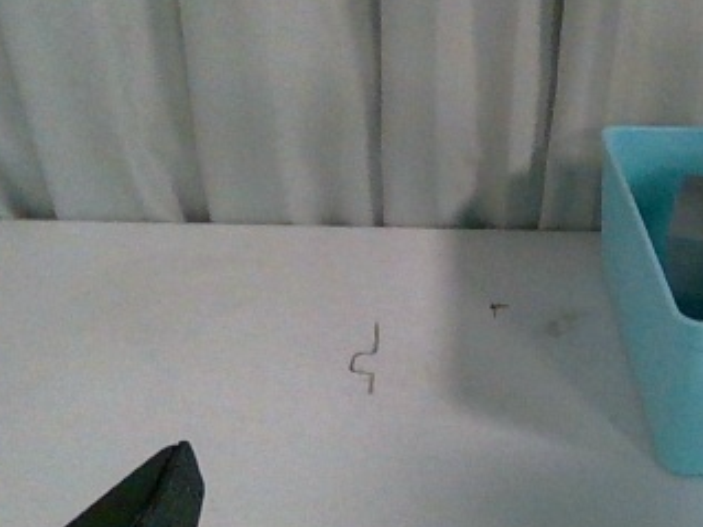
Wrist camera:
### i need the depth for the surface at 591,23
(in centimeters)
56.0 cm

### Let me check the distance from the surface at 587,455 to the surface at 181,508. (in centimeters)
39.9 cm

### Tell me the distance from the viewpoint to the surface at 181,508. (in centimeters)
9.8 cm

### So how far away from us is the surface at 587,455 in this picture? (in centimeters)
46.2 cm

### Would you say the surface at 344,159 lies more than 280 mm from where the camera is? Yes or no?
yes

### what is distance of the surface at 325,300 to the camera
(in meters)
0.601 m

